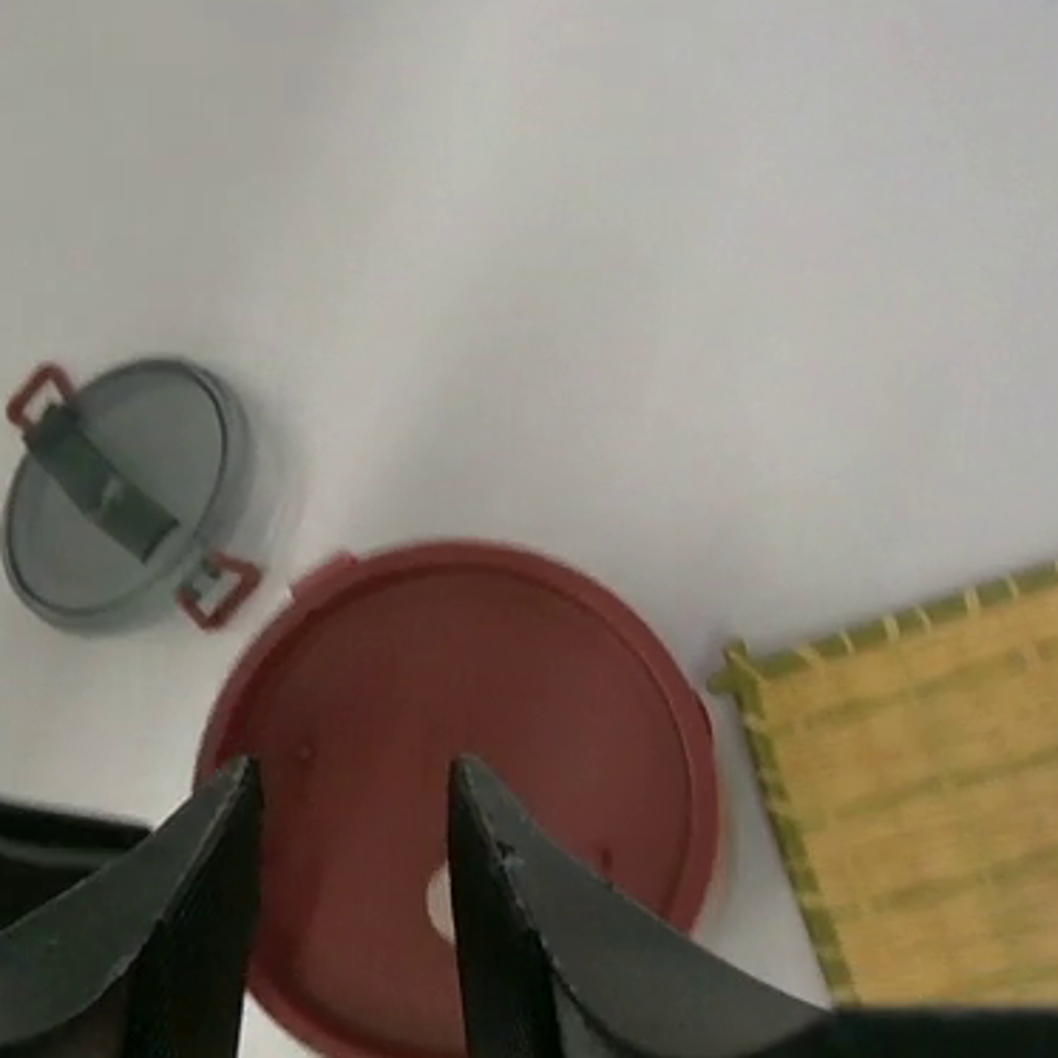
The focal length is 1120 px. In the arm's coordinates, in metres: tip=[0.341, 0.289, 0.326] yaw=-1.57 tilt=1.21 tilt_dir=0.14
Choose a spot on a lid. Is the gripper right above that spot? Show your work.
Lid: at (126, 489)
Where the gripper would land: (629, 905)
Gap right in the image: about -0.198 m
Gap up in the image: about 0.177 m
Image right, in the arm's axes = (cos(yaw), sin(yaw)) = (cos(-1.57), sin(-1.57)) = (0.001, -1.000)
Image up, in the arm's axes = (-sin(yaw), cos(yaw)) = (1.000, 0.001)
Move = gap right * image right + gap up * image up = -0.198 * (0.001, -1.000) + 0.177 * (1.000, 0.001) = (0.177, 0.198) m
Target = tip + move = (0.341, 0.289) + (0.177, 0.198) = (0.518, 0.487) m
Distance to move = sqrt(0.177^2 + 0.198^2) = 0.266 m
Lined up (within 0.02 m)? 0.266 >= 0.02, so no
